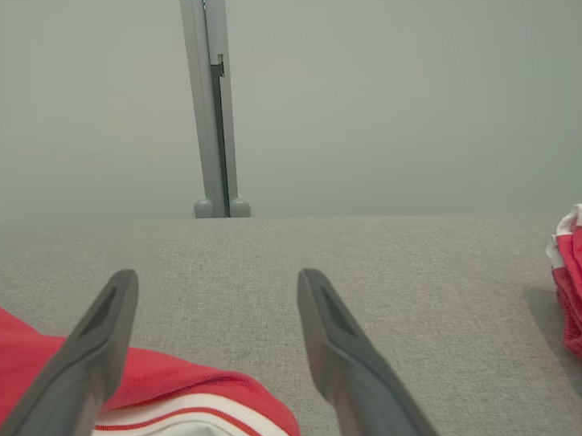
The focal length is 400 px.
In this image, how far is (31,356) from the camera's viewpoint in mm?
201

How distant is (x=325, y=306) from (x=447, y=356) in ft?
0.732

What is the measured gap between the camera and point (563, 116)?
731mm

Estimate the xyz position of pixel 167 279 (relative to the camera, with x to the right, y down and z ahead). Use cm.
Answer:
(-11.1, 5.6, 34.3)

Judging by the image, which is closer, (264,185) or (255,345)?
(255,345)

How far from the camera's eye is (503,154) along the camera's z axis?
2.495 feet

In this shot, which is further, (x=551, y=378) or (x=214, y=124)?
(x=214, y=124)

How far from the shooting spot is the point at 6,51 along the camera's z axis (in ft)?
2.081

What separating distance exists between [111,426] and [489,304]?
28.5 centimetres

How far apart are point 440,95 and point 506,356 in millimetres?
520

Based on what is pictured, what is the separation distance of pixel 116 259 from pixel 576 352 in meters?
0.367

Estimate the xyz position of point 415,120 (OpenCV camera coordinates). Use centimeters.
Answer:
(20.0, -16.2, 72.7)

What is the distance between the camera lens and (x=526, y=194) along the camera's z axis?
2.619 feet

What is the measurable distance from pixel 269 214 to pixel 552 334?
54.8 centimetres

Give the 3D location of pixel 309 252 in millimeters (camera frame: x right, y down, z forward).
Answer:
(15, 34, 395)

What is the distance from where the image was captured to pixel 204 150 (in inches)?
29.36

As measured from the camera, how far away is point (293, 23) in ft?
2.122

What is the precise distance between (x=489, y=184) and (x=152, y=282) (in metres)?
0.659

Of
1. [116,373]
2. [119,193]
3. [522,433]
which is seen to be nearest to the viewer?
[116,373]

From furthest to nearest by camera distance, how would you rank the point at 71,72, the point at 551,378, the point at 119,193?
the point at 119,193, the point at 71,72, the point at 551,378

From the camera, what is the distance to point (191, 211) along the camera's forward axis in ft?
2.634

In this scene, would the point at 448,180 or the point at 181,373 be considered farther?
the point at 448,180

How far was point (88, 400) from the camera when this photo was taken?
0.064 m
